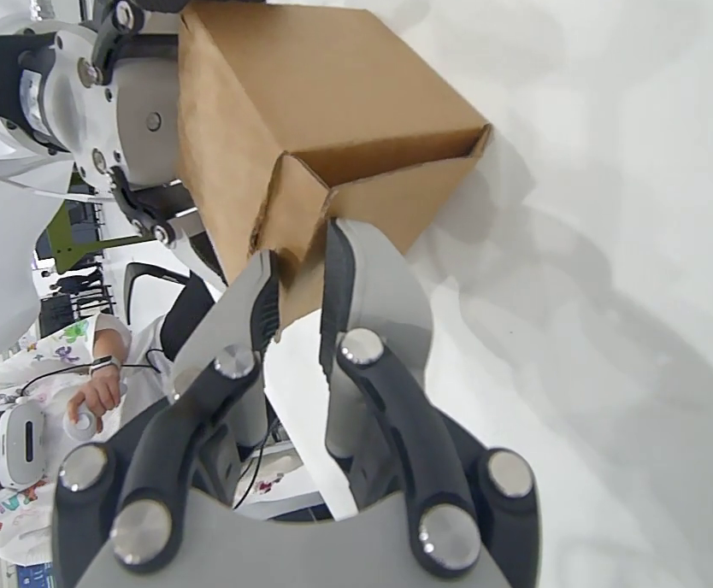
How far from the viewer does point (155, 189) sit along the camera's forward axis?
0.18 metres

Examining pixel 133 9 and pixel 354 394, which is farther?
pixel 133 9

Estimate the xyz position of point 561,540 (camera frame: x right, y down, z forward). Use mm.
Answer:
(79, 95, 169)

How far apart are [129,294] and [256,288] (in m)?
1.01

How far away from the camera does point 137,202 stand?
171 mm

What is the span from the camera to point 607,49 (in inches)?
4.08

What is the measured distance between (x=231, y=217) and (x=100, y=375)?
825 mm

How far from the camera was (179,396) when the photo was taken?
83 millimetres

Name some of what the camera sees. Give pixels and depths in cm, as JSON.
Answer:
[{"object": "carton", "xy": [299, 80], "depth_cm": 11.8}]

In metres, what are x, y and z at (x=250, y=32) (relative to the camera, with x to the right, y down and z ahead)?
(-0.035, -0.088, 0.123)

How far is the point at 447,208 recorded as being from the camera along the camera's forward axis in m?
0.17

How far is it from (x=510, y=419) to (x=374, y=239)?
0.11m

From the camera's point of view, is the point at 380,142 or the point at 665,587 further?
the point at 665,587

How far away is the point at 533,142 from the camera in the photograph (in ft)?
0.42

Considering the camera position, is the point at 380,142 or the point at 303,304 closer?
the point at 380,142

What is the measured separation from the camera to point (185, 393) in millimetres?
83

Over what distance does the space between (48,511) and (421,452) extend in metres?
0.98

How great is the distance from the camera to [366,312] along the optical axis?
94 mm
